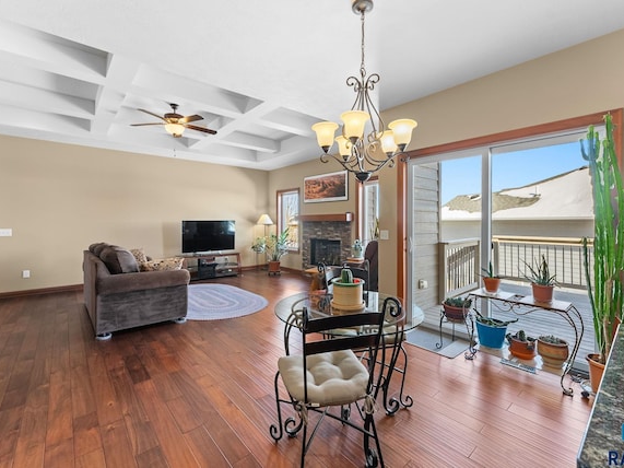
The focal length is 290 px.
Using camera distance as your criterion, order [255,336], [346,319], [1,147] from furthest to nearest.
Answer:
[1,147] > [255,336] > [346,319]

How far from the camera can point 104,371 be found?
2495mm

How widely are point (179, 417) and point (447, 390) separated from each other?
6.36 ft

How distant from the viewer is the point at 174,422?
73.9 inches

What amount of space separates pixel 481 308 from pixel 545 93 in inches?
81.7

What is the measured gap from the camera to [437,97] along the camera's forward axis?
322cm

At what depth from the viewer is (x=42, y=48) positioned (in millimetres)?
2563

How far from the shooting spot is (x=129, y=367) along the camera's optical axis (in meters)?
2.56

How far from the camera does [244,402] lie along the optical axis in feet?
6.84

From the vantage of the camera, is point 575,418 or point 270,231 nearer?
point 575,418

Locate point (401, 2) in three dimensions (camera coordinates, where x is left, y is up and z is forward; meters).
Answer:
(-0.58, 1.49, 1.91)

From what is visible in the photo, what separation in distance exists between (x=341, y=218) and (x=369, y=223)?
0.57 meters

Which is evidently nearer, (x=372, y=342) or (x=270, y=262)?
(x=372, y=342)

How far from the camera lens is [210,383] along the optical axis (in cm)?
234

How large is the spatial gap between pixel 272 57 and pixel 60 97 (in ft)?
10.8

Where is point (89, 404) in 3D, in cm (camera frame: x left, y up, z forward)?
(157, -120, 205)

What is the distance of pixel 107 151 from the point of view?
18.5ft

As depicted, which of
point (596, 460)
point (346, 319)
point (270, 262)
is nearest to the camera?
point (596, 460)

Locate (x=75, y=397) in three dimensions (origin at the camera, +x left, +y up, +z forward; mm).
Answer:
(1725, -1194, 2121)

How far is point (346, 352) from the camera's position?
1.87 metres

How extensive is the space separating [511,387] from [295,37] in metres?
3.13

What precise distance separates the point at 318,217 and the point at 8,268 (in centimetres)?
549

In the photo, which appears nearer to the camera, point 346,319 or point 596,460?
point 596,460
